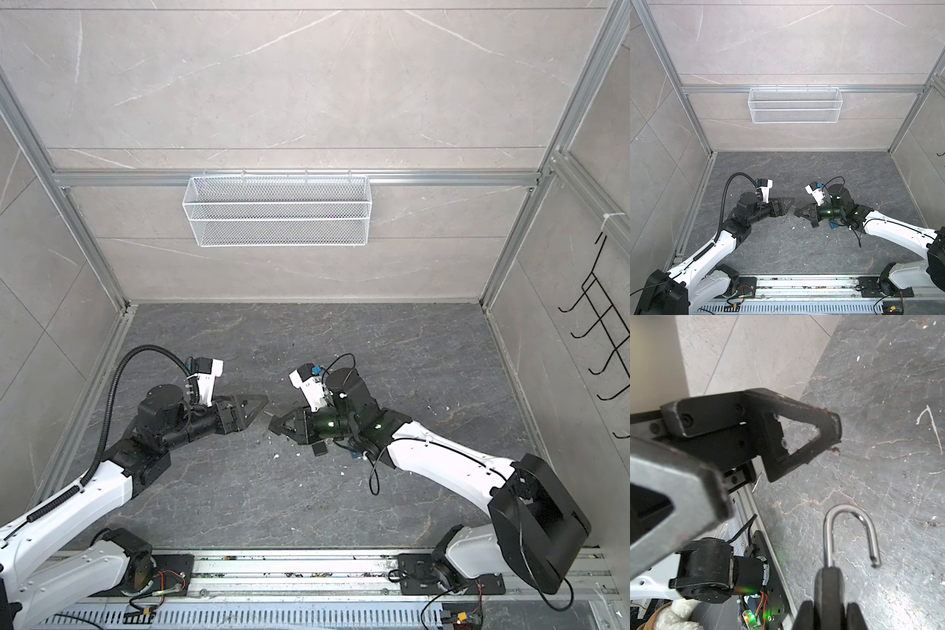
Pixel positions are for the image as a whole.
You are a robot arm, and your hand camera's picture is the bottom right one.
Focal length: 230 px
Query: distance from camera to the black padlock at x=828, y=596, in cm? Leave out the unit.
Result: 8
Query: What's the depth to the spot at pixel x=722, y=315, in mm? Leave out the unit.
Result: 537
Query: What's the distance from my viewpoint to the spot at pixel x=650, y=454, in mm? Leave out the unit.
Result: 71
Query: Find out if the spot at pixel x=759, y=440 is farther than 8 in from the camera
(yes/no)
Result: no
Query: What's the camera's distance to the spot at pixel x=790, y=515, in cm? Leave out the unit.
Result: 44
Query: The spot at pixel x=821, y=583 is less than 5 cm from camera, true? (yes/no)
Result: no
